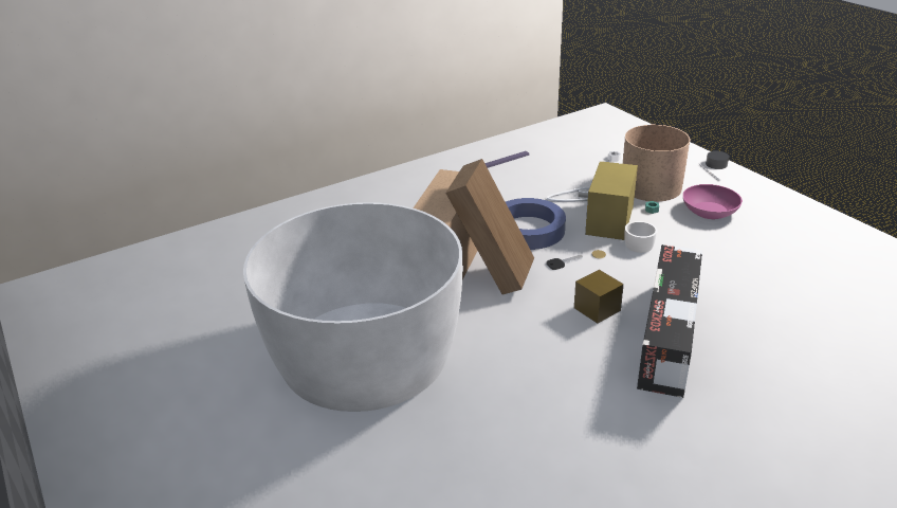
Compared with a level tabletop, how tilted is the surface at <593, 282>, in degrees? 0°
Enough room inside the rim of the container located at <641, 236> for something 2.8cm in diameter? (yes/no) yes
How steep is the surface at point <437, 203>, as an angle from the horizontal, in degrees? 0°
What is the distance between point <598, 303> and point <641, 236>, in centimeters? 17.6cm
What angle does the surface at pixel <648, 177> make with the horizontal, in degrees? 89°
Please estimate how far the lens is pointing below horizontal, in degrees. 33°
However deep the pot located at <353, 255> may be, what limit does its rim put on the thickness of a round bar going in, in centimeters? 23.2cm
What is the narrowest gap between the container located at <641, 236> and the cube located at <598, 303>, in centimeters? 11.9cm
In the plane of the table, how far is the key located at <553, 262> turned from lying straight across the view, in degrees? 24°
